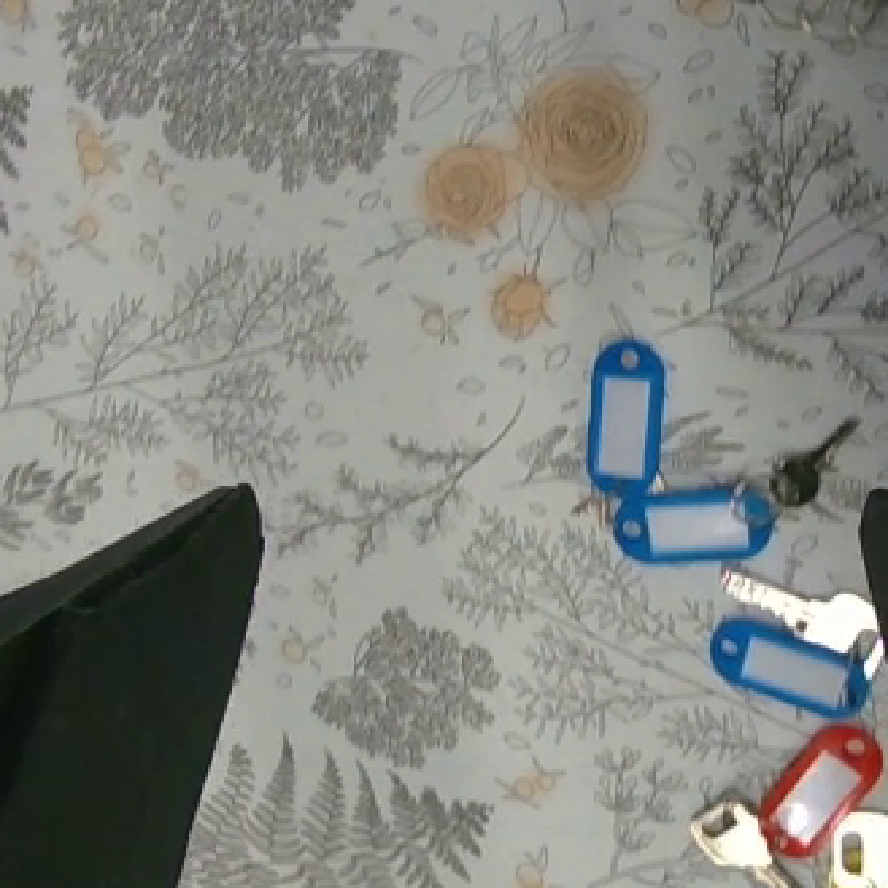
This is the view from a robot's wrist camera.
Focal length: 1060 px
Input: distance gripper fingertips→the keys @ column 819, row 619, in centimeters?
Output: About 19.2 cm
